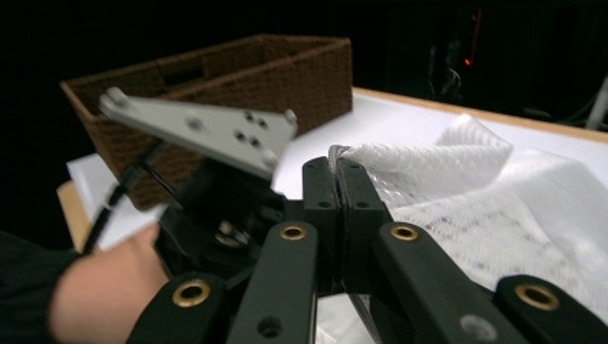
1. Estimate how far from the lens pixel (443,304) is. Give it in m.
It's 0.050 m away.
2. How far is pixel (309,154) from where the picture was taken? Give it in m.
It's roughly 0.441 m from the lens.
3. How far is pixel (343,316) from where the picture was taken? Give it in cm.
It's roughly 21.7 cm from the lens.
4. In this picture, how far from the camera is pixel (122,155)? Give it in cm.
Around 33.7 cm.
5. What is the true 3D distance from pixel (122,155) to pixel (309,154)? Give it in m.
They're about 0.230 m apart.
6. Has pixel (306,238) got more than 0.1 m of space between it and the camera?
No.
